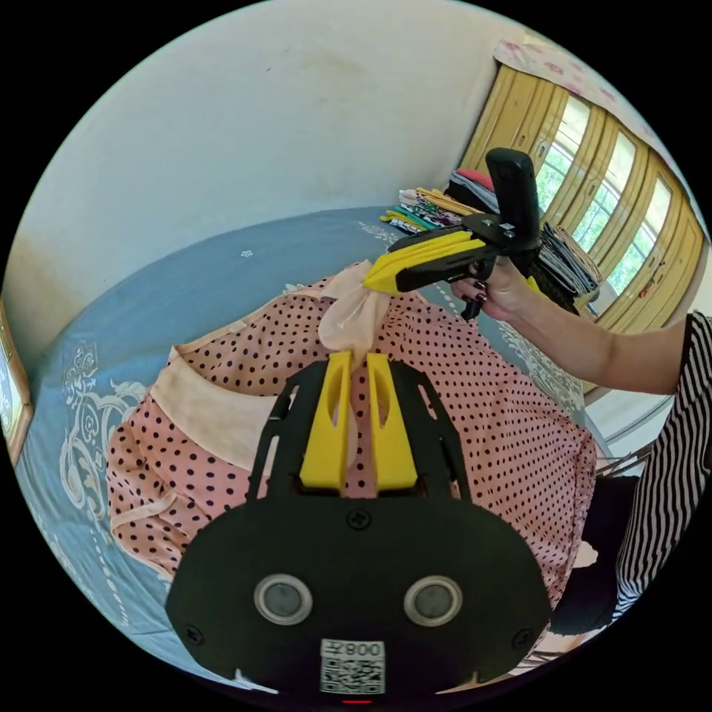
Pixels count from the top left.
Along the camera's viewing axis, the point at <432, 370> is 11.2 inches out.
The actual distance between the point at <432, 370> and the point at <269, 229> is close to 18.9 inches.
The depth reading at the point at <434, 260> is 5.3 inches.
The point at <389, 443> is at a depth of 2.9 inches.
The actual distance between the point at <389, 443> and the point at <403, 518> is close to 1.1 inches.
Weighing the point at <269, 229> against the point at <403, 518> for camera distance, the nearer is the point at <403, 518>.
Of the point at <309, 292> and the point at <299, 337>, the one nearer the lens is the point at <299, 337>.
